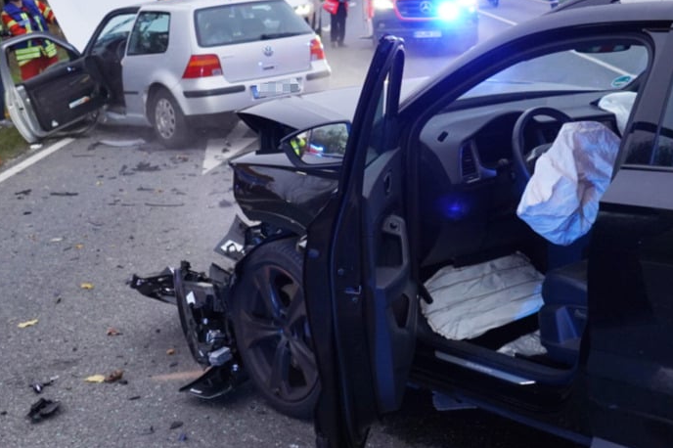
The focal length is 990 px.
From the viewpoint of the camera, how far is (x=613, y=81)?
4916 mm

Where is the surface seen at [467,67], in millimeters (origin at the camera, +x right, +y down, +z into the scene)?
(464, -554, 3507)

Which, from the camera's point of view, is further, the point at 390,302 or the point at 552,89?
the point at 552,89

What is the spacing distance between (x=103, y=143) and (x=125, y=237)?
15.8ft

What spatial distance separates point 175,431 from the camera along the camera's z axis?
424 centimetres

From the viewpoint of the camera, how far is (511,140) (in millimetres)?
4159

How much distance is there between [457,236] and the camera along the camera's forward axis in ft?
13.1

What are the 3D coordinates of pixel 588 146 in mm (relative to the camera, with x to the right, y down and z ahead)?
(899, -278, 3506)

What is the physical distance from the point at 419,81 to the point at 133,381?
1.98m

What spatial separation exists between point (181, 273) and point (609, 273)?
2.53 m

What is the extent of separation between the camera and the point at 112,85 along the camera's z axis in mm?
12226

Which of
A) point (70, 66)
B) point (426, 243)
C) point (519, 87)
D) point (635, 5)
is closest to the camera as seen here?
point (635, 5)

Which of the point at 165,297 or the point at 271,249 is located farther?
the point at 165,297

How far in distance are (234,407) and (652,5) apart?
8.17 feet

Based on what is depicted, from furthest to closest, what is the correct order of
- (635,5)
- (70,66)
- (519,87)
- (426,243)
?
(70,66) → (519,87) → (426,243) → (635,5)

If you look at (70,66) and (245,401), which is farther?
(70,66)

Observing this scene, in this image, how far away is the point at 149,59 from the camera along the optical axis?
11.4 meters

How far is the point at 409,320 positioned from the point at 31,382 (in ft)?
7.42

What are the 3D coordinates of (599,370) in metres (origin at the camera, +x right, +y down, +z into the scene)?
(0.82, 0.45, 3.04)

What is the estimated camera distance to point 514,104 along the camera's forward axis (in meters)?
4.44

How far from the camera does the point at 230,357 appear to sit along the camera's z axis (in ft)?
14.5

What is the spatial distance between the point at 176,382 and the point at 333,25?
19323mm

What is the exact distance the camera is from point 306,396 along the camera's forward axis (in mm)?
4107
